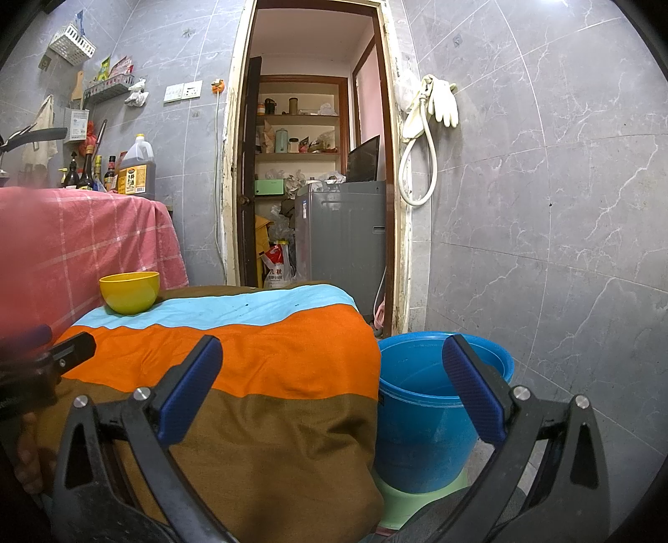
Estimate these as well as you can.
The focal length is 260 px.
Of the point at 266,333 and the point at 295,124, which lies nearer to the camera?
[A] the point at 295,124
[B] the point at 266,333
B
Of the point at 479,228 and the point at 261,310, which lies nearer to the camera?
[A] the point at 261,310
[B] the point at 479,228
A
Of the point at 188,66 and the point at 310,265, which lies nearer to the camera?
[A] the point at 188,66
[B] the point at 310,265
A
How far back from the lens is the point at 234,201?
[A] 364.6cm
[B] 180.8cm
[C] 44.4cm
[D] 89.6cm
D
